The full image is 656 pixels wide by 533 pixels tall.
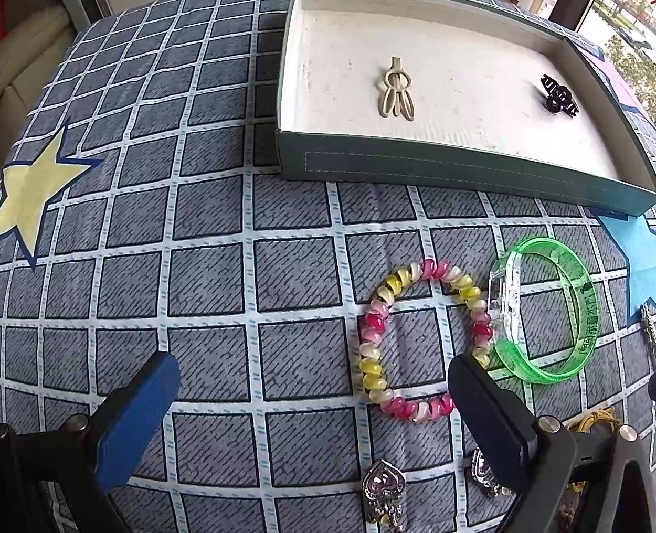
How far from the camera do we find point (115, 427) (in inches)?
2.38

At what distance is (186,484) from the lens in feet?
0.356

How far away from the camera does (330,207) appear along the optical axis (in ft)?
0.517

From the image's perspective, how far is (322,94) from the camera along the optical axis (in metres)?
0.183

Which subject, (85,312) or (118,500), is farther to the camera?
(85,312)

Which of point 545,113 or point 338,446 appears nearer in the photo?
point 338,446

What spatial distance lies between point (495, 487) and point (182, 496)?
0.469 ft

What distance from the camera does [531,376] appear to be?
124mm

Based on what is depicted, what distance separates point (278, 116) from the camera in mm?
131

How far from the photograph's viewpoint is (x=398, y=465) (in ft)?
0.386

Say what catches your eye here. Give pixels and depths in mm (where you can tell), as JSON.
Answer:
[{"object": "green bangle", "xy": [550, 312]}, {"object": "pink-and-yellow coil bracelet", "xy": [419, 337]}, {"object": "beige hair clip", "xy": [397, 91], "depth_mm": 181}, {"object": "shallow teal box", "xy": [446, 167], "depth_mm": 146}]

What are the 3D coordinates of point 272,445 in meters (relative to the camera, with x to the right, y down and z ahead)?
(-0.022, 0.075, 0.119)

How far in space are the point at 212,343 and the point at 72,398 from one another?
88 mm

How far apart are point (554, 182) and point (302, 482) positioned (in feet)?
0.655

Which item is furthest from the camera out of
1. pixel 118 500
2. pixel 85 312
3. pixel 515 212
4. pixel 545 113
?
pixel 545 113

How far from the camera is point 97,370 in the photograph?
0.123m

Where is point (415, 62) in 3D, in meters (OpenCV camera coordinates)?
(0.067, -0.151, 0.200)

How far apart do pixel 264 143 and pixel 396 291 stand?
4.25 inches
